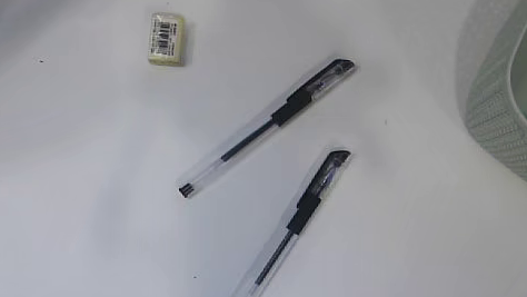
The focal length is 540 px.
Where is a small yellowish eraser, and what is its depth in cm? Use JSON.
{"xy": [168, 32], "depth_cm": 37.9}
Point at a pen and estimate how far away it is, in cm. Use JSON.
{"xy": [251, 288], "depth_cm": 37.7}
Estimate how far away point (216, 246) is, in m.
0.379
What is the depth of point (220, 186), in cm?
38.3
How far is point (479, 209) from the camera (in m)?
0.383
